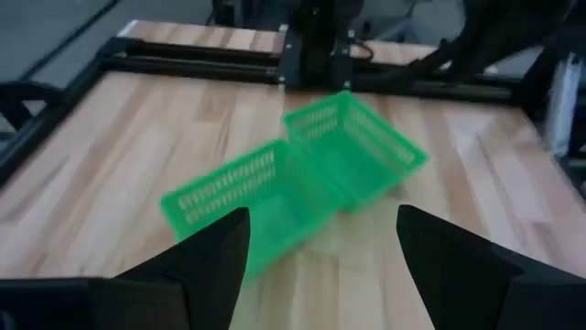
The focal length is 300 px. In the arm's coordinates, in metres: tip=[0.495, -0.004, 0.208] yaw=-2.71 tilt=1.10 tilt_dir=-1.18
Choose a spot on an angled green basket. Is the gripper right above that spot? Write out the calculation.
Angled green basket: pixel (367, 157)
Where the gripper would land: below the image
Gap right in the image ≈ 0.107 m
Gap up in the image ≈ 0.245 m
Image right, in the arm's axes = (cos(yaw), sin(yaw)) = (cos(-2.71), sin(-2.71)) = (-0.908, -0.418)
Image up, in the arm's axes = (-sin(yaw), cos(yaw)) = (0.418, -0.908)
Move = gap right · image right + gap up · image up = 0.107 · (-0.908, -0.418) + 0.245 · (0.418, -0.908) = (0.005, -0.267) m
Goal = tip + move = (0.495, -0.004) + (0.005, -0.267) = (0.500, -0.271) m
Distance to move = √(0.005² + (-0.267)²) = 0.267 m
Lined up (within 0.02 m)? 0.267 ≥ 0.02, so no
